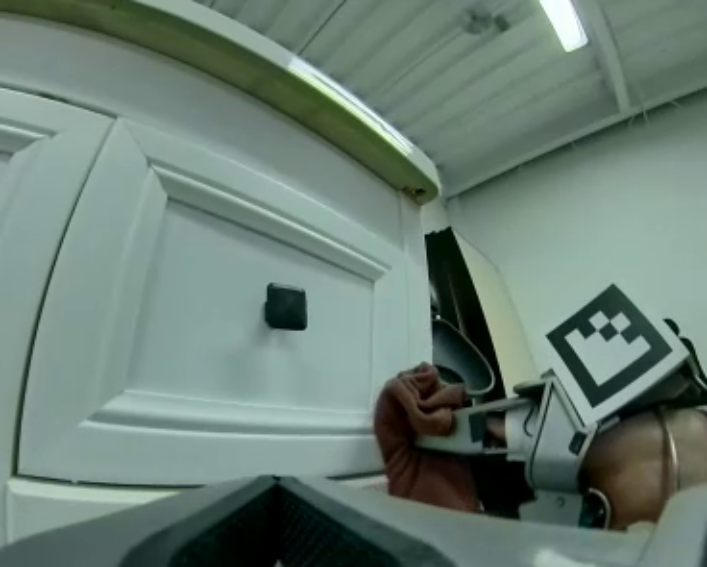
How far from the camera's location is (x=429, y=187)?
38.0 cm

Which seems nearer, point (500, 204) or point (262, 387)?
point (262, 387)

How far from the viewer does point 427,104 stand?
228.6cm

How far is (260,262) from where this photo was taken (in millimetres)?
201

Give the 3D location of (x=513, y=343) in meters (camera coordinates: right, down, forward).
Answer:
(1.109, 0.370, 1.946)

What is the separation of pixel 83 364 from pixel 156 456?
63 millimetres

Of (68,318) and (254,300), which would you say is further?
(254,300)

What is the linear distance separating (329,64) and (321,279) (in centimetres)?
238.1

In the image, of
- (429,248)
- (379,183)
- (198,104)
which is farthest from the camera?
(429,248)

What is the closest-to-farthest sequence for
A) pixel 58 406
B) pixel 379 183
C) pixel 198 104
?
pixel 58 406
pixel 198 104
pixel 379 183

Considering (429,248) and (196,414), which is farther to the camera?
(429,248)

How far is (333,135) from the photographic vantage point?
0.299 metres

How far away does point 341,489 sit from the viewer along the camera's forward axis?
0.088 m

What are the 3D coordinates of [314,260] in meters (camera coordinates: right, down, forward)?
(-0.032, -0.019, 0.239)

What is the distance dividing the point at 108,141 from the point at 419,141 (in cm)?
287.4

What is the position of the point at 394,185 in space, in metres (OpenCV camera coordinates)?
(0.054, -0.122, 0.371)

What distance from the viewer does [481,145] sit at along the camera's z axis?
2.602m

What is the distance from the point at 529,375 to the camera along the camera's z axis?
1937mm

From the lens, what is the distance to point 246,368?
170 millimetres

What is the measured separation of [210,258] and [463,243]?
2.086 m

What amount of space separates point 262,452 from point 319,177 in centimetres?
23.8

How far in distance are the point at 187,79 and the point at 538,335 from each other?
102.80 inches

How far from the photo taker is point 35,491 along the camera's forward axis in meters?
0.057
